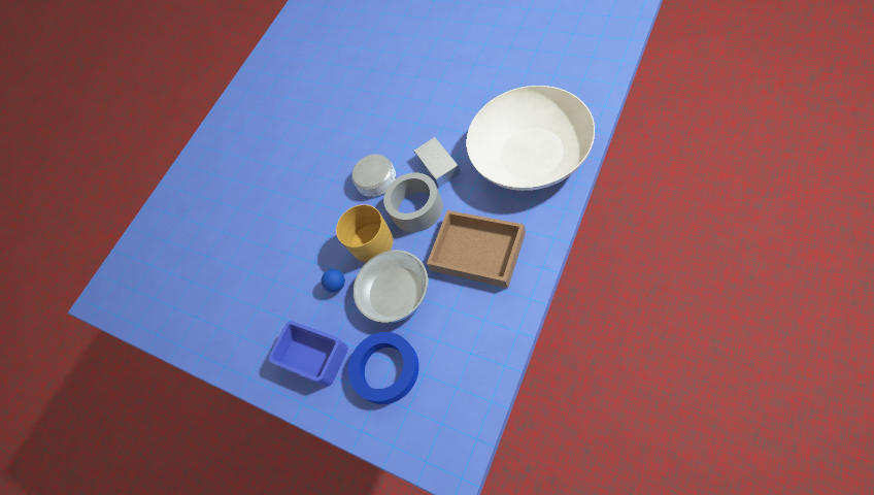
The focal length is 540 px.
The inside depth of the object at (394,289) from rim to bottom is 2.9 cm.
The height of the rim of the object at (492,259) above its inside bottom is 2.3 cm.
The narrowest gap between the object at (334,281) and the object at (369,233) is 3.8 cm.
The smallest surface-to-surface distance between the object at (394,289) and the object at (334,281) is 2.8 cm.
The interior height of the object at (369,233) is 6.5 cm.
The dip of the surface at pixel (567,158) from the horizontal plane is 29 deg.
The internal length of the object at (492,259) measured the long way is 13.1 cm.
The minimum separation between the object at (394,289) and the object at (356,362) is 1.5 cm.
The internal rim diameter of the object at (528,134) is 22.7 cm.
